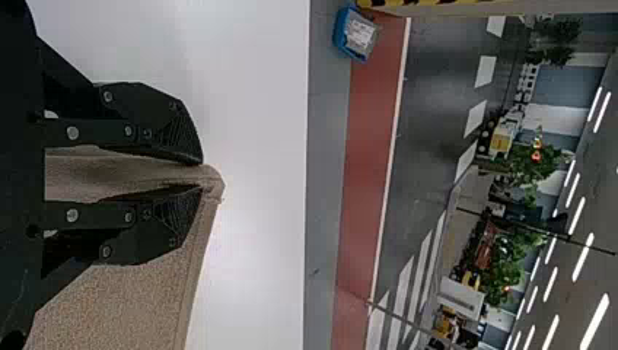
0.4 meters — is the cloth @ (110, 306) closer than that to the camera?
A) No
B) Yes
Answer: B)
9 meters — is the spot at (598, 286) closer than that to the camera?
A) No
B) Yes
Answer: B)
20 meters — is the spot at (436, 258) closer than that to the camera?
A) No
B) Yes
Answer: B)
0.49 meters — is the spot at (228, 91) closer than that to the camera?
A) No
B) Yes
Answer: B)
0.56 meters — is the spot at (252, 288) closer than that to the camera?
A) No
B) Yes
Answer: B)
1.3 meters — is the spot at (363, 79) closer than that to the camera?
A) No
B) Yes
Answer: A)
